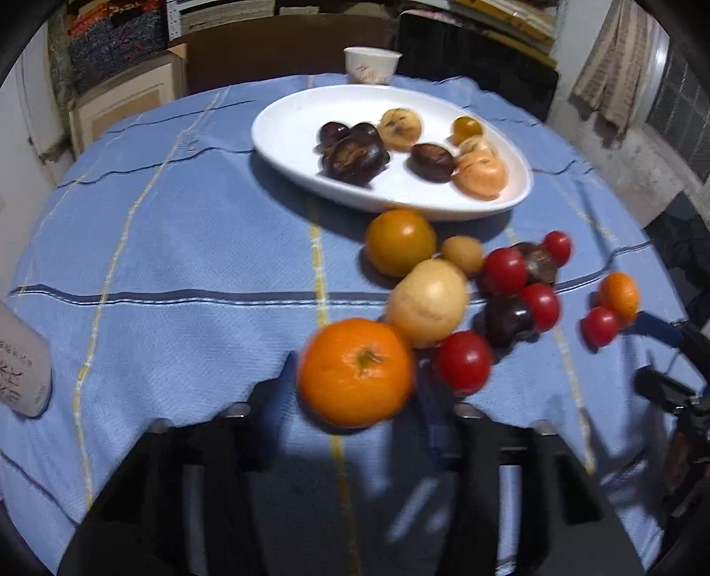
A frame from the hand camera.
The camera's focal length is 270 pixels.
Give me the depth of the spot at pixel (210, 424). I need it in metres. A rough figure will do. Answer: Roughly 0.07 m.
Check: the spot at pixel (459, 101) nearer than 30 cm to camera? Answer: No.
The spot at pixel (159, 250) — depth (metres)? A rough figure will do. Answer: I'd estimate 0.15 m.
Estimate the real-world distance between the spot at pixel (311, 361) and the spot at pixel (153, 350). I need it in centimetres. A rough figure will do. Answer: Looks like 10 cm.
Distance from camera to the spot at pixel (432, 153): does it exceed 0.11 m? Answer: Yes.
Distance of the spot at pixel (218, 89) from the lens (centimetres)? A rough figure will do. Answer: It's about 34 cm away.
